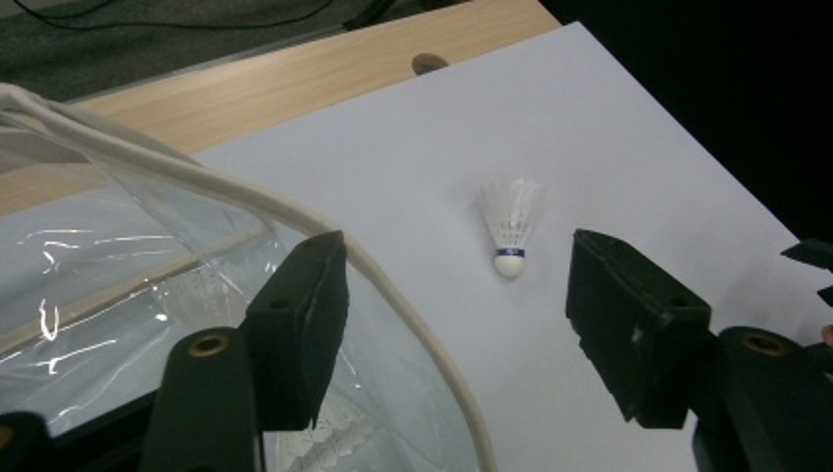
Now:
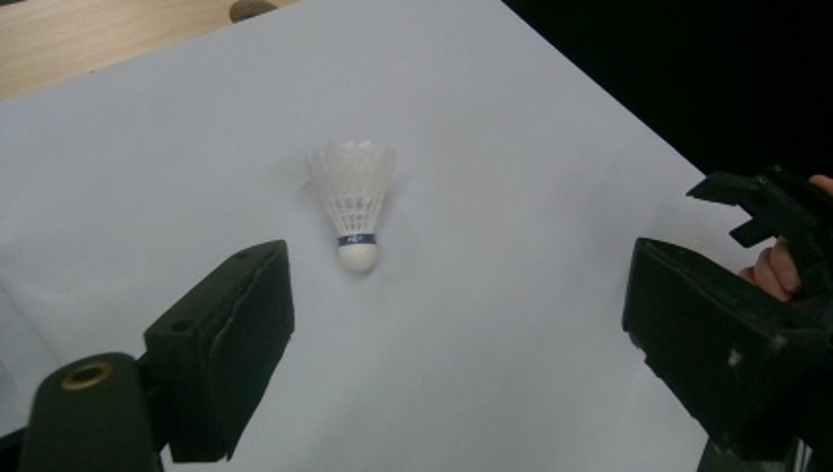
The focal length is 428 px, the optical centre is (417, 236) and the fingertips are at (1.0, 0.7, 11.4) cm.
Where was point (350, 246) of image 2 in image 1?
[506, 257]
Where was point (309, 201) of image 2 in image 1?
[472, 217]
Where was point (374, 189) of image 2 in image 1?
[528, 216]
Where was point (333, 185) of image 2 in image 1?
[500, 211]
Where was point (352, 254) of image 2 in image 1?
[507, 263]
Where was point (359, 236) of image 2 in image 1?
[514, 250]
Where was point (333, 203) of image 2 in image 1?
[498, 224]
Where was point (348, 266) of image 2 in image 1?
[502, 272]
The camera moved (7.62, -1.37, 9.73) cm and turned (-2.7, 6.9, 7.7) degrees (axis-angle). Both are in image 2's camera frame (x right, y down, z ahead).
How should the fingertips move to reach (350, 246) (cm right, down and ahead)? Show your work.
Match in image 1: (506, 257)
Lens distortion: small
Without the rotation = (506, 257) rotated by (2.7, -6.9, -7.7) degrees = (454, 228)
Disparity in x = 454 - 350 = 104 px
Pixels from centre = 454 - 417 = 37 px
Depth = (focal length · move right - pixels from centre · move ahead) / disparity = (428 · 7.62 - 37 · 9.73) / 104 = (3261.36 - 360.01) / 104 = 2901.35 / 104 = 27.9 cm
Right of the camera = (x - centre x) · depth / focal length = (350 - 417) · 27.9 / 428 = -4.4 cm
Down from the camera = (y - centre y) · depth / focal length = (246 - 236) · 27.9 / 428 = 0.7 cm
From the fingertips = (right, down, depth) - fingertips = (-4.4, 0.7, 27.9) - (1.0, 0.7, 11.4) = (-5.4, 0.0, 16.5) cm
Is that point where the fingertips would close? no
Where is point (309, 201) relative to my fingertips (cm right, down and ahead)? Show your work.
Match in image 1: (472, 217)
Lens distortion: small
Without the rotation = (472, 217) rotated by (2.7, -6.9, -7.7) degrees = (416, 193)
Disparity in x = 416 - 309 = 107 px
Pixels from centre = 416 - 417 = -1 px
Depth = (focal length · move right - pixels from centre · move ahead) / disparity = (428 · 7.62 - (-1) · 9.73) / 107 = (3261.36 - (-9.73)) / 107 = 3271.09 / 107 = 30.6 cm
Right of the camera = (x - centre x) · depth / focal length = (309 - 417) · 30.6 / 428 = -7.7 cm
Down from the camera = (y - centre y) · depth / focal length = (201 - 236) · 30.6 / 428 = -2.5 cm
From the fingertips = (right, down, depth) - fingertips = (-7.7, -2.5, 30.6) - (1.0, 0.7, 11.4) = (-8.7, -3.2, 19.2) cm
Is that point where the fingertips would close? no
